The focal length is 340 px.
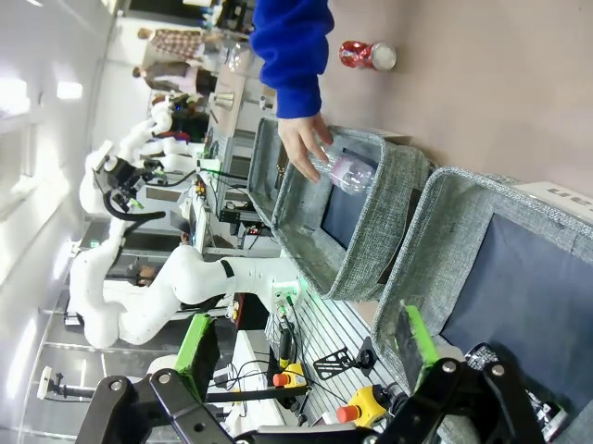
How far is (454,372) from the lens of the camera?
9.1cm

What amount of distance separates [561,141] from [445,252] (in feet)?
0.603

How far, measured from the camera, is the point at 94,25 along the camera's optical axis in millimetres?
3526

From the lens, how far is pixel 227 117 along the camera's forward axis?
2.208m

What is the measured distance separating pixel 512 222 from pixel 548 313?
99mm

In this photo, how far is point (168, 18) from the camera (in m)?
4.441

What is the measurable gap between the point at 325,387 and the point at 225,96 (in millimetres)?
1999

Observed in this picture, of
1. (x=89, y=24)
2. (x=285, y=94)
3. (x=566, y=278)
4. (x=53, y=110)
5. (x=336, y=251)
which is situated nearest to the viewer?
(x=566, y=278)

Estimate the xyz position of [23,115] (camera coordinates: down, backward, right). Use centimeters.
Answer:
(-108.0, -228.6, -258.5)

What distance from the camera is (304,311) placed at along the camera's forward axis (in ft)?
3.301

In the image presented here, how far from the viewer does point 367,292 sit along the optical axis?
429mm

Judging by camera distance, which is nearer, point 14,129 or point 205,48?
point 14,129

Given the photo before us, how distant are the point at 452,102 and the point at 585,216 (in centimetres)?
26.0

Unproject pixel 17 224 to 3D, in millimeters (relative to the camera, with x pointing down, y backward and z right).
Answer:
(-47, -2405, -2660)

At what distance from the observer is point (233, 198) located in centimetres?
244.4

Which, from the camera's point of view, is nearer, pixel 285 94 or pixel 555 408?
pixel 555 408

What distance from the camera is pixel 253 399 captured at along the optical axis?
0.687m

